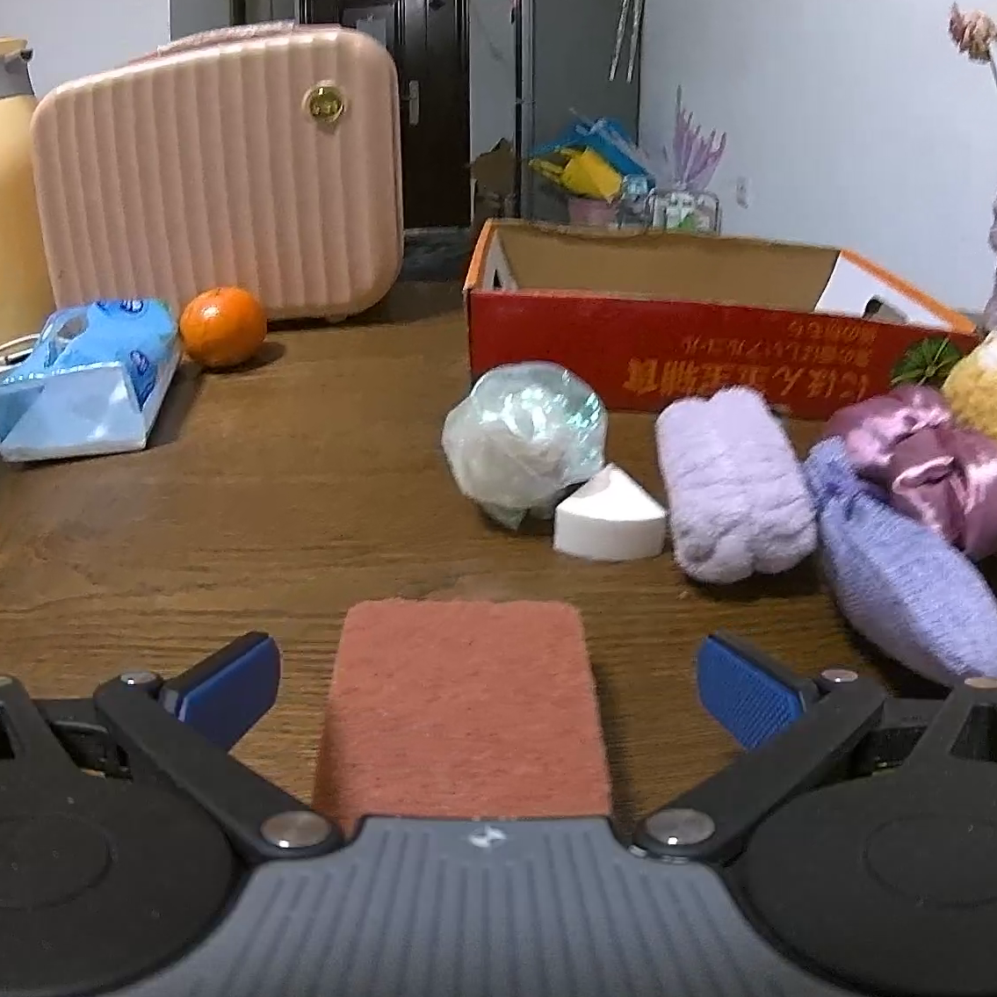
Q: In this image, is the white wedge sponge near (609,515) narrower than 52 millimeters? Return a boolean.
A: True
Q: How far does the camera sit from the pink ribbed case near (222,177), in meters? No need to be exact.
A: The distance from the camera to the pink ribbed case near (222,177) is 0.43 meters.
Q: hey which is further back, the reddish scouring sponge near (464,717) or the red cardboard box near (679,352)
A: Out of the reddish scouring sponge near (464,717) and the red cardboard box near (679,352), the one further from the camera is the red cardboard box.
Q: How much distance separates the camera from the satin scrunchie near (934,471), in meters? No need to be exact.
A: The z-distance from the camera to the satin scrunchie near (934,471) is 0.20 meters.
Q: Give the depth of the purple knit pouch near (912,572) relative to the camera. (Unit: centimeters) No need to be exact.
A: Seen from the camera, the purple knit pouch near (912,572) lies at a depth of 17 centimeters.
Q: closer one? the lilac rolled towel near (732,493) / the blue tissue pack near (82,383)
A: When the lilac rolled towel near (732,493) and the blue tissue pack near (82,383) are compared by distance to the camera, the closer is the lilac rolled towel.
